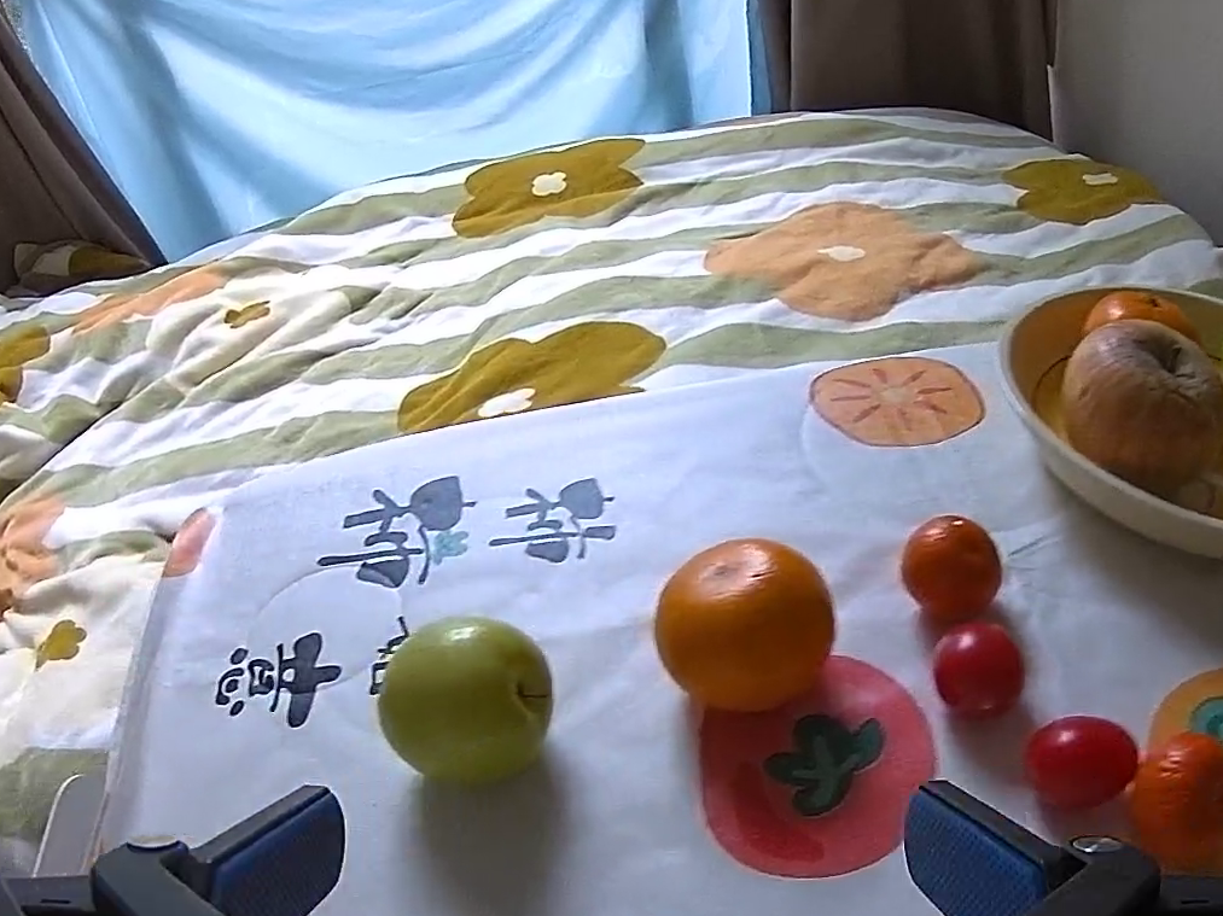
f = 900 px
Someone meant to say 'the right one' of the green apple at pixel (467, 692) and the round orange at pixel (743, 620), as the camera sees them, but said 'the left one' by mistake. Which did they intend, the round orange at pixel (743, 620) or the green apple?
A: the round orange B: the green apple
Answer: A
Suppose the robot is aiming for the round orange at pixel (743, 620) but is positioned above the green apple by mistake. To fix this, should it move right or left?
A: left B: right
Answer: B
